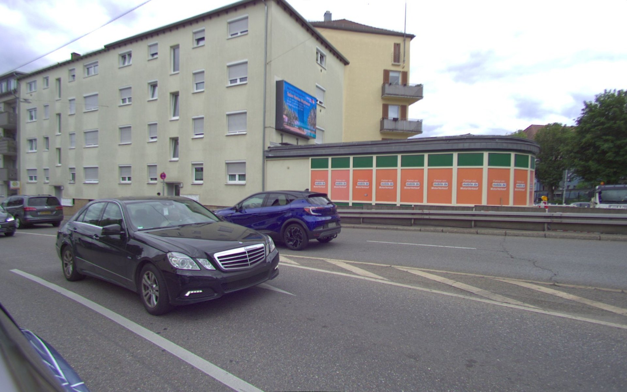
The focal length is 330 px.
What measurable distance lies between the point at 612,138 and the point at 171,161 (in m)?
43.2

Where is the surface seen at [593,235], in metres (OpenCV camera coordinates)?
(8.43, 1.17, 9.65)

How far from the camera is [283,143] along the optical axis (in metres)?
19.5

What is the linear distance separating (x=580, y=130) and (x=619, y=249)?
38.1 m

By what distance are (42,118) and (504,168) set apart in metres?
38.1

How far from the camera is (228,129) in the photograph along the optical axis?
65.4 feet

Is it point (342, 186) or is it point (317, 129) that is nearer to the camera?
point (342, 186)

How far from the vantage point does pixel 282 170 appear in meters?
18.0

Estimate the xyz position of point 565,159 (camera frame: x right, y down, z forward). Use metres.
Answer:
(32.27, -4.30, 40.96)

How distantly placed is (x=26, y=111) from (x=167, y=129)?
21.2m

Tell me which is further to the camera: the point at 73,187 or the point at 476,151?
the point at 73,187

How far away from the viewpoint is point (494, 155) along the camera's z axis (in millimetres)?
13432

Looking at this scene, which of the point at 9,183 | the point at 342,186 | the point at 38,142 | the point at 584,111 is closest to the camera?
the point at 342,186

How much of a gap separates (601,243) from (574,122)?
1507 inches

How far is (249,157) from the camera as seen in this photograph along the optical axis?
19.0 meters

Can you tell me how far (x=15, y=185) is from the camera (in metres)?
32.2

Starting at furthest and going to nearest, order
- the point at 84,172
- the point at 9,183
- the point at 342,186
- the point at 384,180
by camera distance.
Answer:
the point at 9,183 → the point at 84,172 → the point at 342,186 → the point at 384,180

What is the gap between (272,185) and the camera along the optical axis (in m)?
18.3

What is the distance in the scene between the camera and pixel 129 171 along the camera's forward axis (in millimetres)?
24720

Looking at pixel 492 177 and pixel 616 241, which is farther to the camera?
pixel 492 177

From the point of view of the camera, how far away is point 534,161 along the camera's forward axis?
48.0ft

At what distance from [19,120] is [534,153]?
44.0 meters

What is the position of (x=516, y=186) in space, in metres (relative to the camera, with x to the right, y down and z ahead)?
(8.66, -0.34, 13.59)
